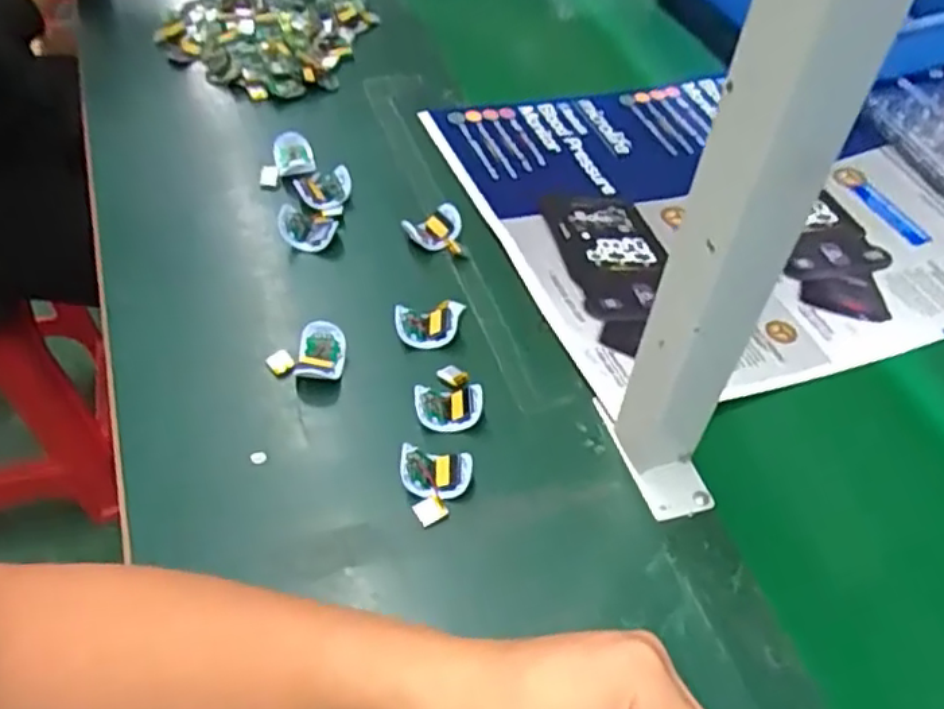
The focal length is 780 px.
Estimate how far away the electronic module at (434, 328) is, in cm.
54.2
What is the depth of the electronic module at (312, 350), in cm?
52.5
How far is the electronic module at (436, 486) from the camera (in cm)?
46.5
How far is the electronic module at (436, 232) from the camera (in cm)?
59.8
